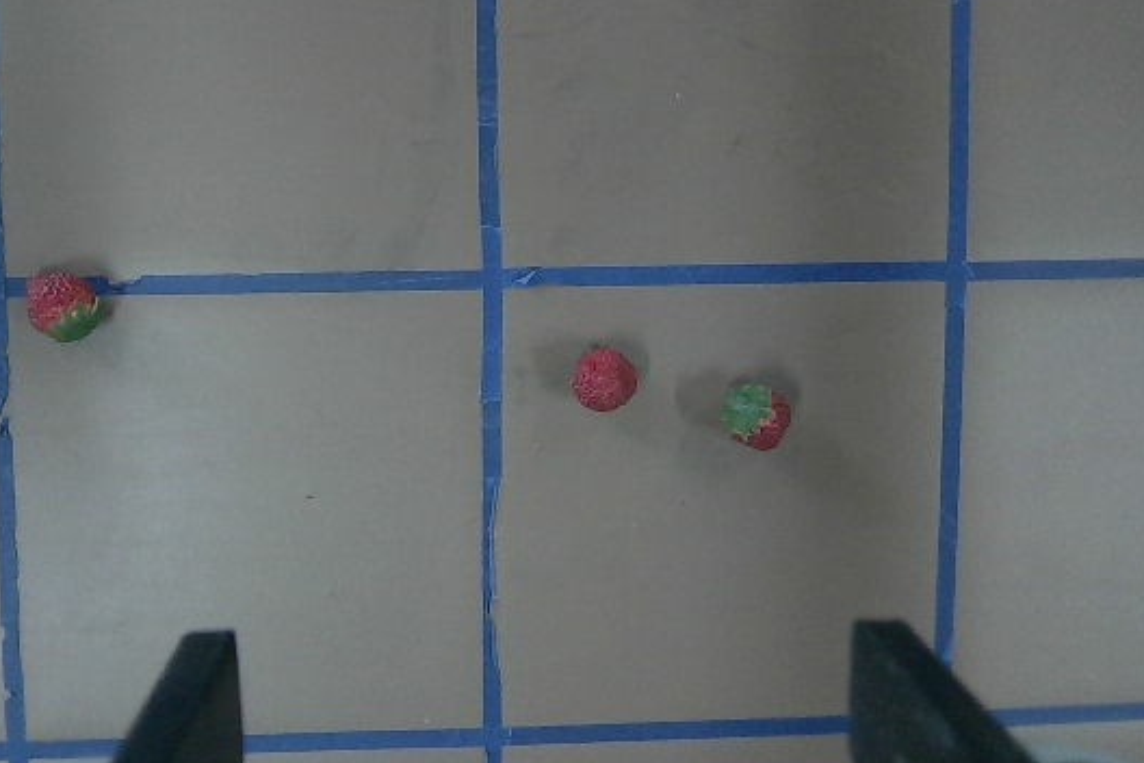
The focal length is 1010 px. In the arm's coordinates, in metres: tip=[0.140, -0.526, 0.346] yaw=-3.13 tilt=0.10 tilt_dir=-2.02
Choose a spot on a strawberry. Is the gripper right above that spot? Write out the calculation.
Strawberry: pixel (66, 306)
Spot straight below the gripper: (464, 392)
Error right in the image ≈ -0.185 m
Error up in the image ≈ 0.048 m
Image right, in the arm's axes = (cos(yaw), sin(yaw)) = (cos(-3.13), sin(-3.13)) = (-1.000, -0.012)
Image up, in the arm's axes = (-sin(yaw), cos(yaw)) = (0.012, -1.000)
Move = error right × image right + error up × image up = -0.185 × (-1.000, -0.012) + 0.048 × (0.012, -1.000) = (0.186, -0.046) m
Target = tip + move = (0.140, -0.526) + (0.186, -0.046) = (0.326, -0.572) m
Length of the move = √(0.186² + (-0.046)²) = 0.192 m
Lined up (within 0.02 m)? 0.192 ≥ 0.02, so no
